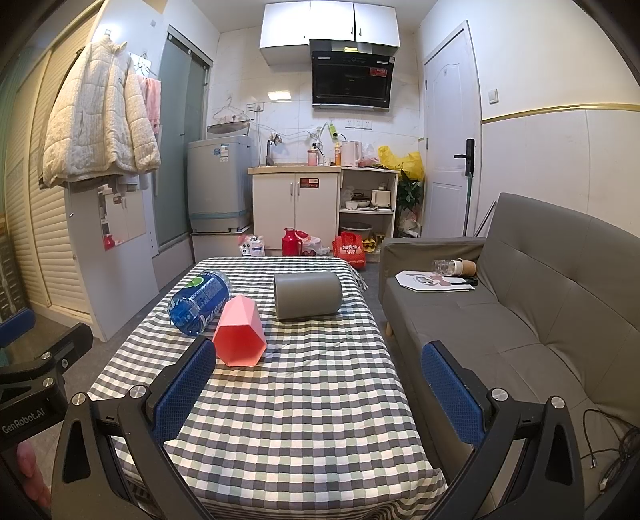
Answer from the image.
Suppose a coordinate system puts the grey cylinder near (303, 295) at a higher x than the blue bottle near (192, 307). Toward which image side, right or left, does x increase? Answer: right
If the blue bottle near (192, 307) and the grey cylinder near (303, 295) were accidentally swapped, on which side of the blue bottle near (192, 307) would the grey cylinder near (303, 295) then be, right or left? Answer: left
